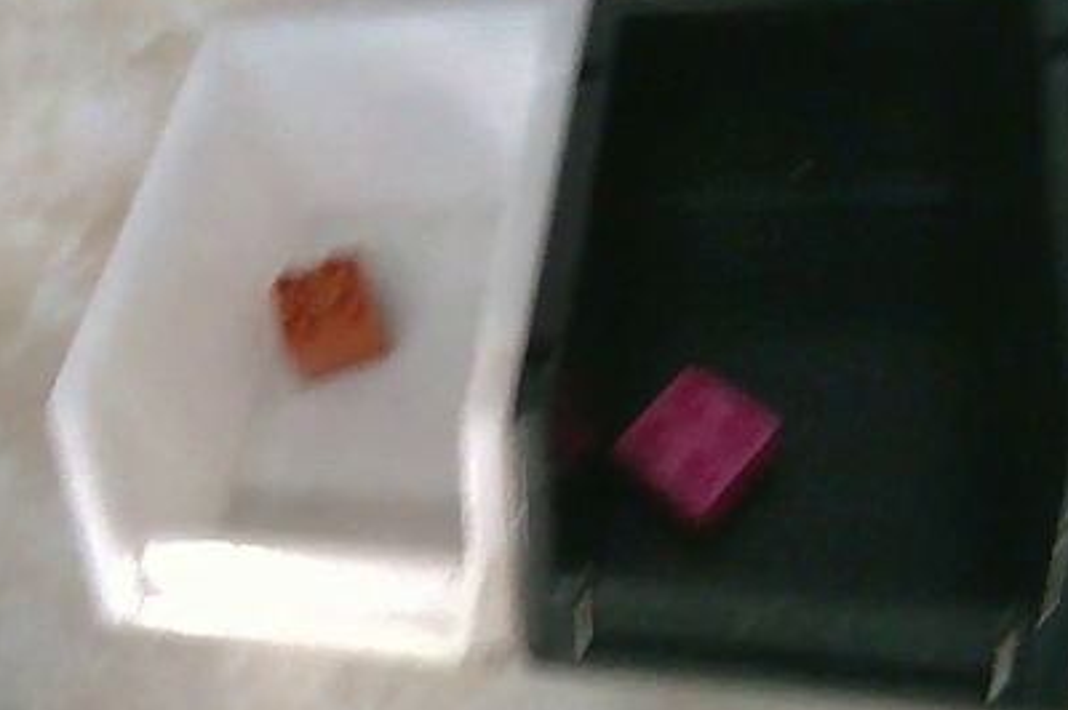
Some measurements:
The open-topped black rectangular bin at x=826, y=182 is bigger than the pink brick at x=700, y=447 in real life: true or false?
true
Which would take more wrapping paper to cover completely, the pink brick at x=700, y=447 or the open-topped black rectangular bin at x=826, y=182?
the open-topped black rectangular bin
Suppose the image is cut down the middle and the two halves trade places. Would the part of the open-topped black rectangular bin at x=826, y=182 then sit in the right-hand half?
no
